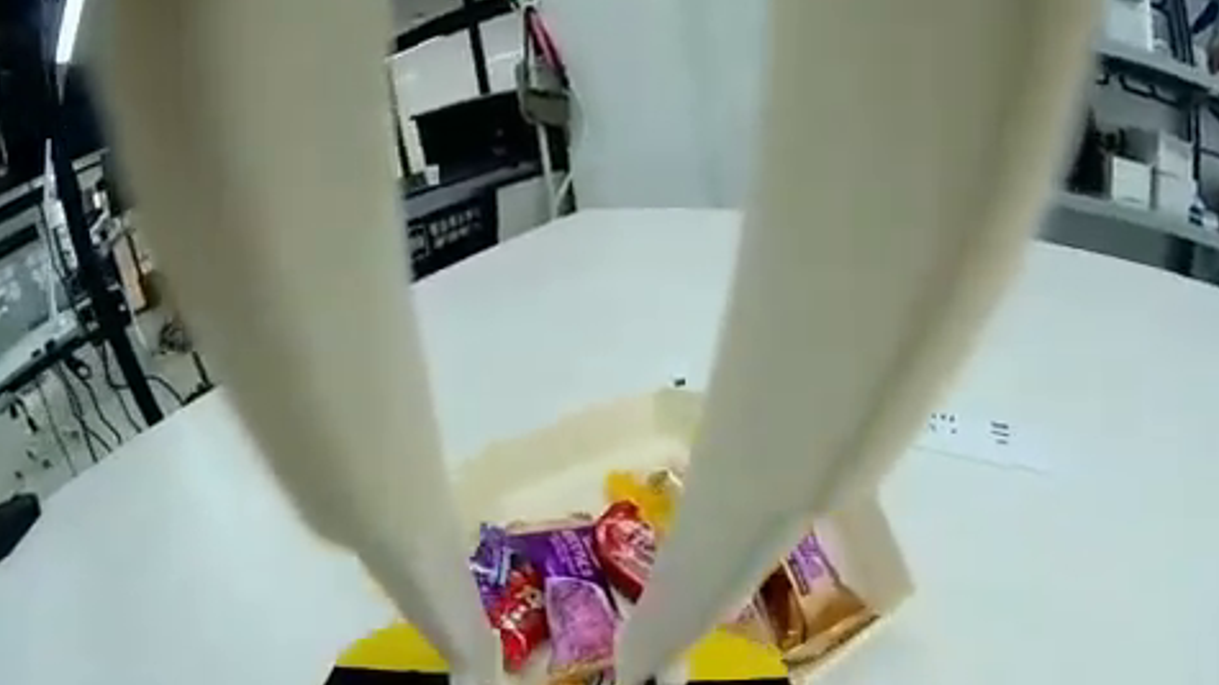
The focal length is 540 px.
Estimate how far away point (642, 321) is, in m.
0.496
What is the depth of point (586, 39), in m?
2.150
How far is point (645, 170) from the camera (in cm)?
234.3
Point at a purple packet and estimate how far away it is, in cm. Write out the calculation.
Position in the image: (581, 614)
Edges: (545, 605), (607, 587)
Apparent size = √((607 - 545)² + (605 - 587)²) = 65 px
Real size ≈ 2.4 cm
Depth = focal length × real size / apparent size = 540 × 2.4 / 65 = 19.9 cm
